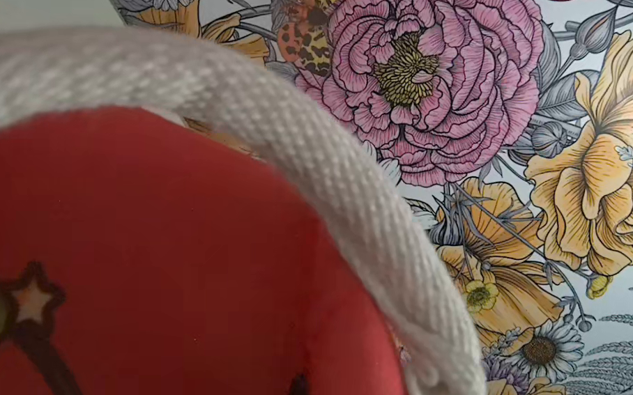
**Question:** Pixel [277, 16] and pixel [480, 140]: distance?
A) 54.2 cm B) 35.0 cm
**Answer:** B) 35.0 cm

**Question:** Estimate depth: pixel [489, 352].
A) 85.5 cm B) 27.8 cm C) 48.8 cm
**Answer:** A) 85.5 cm

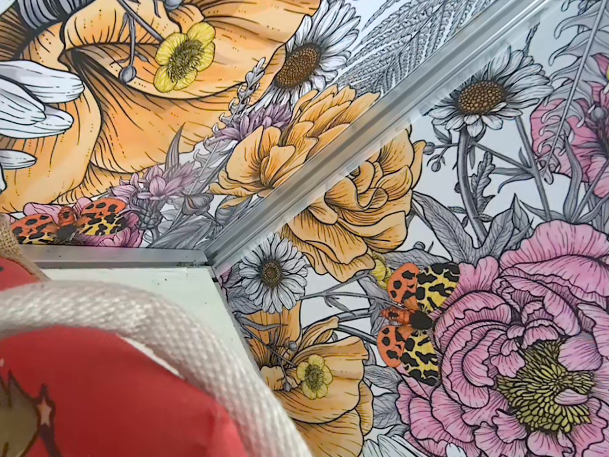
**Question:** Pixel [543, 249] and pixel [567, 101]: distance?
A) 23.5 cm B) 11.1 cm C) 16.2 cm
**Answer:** C) 16.2 cm

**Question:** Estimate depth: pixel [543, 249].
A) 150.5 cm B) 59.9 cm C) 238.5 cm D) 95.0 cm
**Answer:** B) 59.9 cm

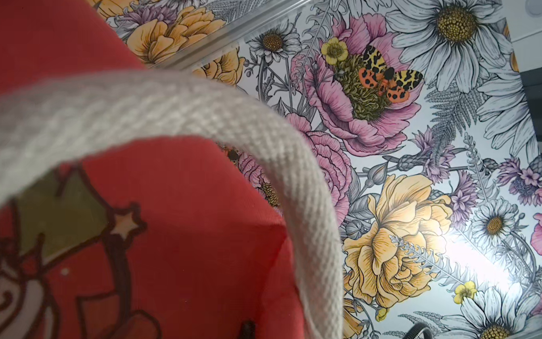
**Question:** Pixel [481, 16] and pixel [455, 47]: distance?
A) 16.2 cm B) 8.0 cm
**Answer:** B) 8.0 cm

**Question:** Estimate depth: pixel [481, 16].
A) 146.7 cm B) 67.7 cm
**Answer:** B) 67.7 cm

